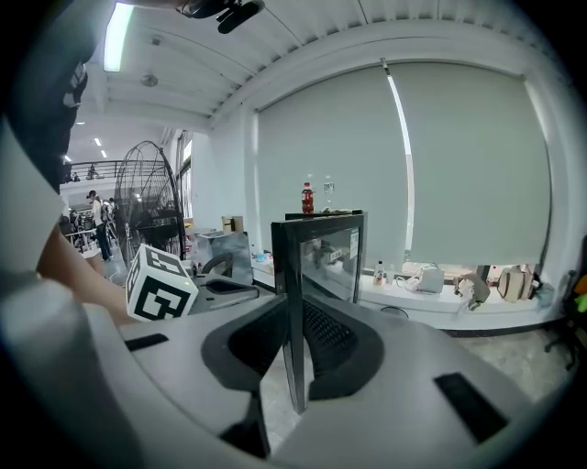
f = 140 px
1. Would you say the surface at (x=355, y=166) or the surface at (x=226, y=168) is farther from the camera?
the surface at (x=226, y=168)
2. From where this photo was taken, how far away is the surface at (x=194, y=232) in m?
~2.58 metres
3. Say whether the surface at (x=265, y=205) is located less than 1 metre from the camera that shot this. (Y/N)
N
